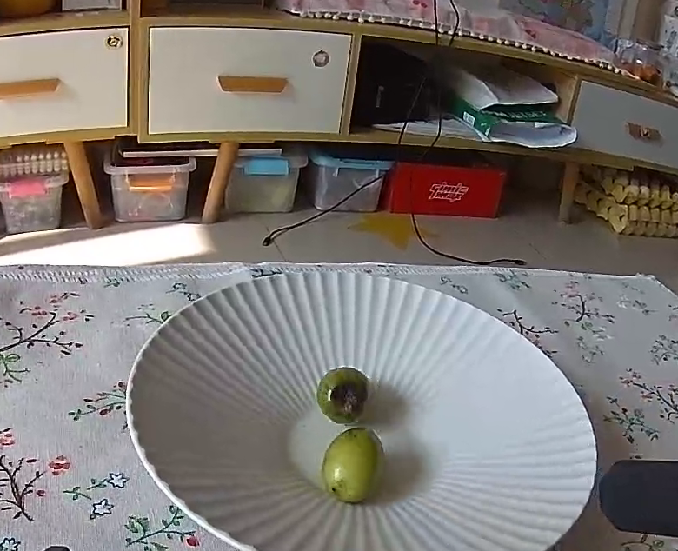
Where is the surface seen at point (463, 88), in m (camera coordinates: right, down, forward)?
(0.275, -0.416, 1.365)

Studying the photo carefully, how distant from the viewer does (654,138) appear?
148.3 centimetres

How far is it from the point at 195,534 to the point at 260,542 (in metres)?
0.052

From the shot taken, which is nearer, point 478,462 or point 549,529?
point 549,529

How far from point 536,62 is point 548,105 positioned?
11.2 cm

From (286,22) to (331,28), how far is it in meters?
0.084

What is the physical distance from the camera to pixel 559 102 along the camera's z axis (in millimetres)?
1390

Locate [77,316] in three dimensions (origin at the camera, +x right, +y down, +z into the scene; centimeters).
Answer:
(-15.3, 2.1, 36.0)

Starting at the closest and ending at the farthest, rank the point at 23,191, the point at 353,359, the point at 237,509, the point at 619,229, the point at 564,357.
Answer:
the point at 237,509
the point at 353,359
the point at 564,357
the point at 23,191
the point at 619,229

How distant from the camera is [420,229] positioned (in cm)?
136.0

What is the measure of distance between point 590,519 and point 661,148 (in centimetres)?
147.4

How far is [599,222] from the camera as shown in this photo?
1.621m

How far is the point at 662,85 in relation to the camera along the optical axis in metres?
1.508

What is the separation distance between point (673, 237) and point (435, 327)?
63.79 inches

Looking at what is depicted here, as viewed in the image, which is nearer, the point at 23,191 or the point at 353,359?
the point at 353,359

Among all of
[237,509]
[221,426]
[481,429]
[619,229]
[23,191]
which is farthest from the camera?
[619,229]

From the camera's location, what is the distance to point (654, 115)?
4.748 ft

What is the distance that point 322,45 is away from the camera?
112.6 centimetres

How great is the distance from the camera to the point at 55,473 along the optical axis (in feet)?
0.848

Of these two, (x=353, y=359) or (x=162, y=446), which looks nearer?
(x=162, y=446)

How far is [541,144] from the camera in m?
1.340

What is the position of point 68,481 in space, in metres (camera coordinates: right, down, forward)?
(-0.119, 0.088, 0.256)

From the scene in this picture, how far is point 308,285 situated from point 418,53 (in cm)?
109.6
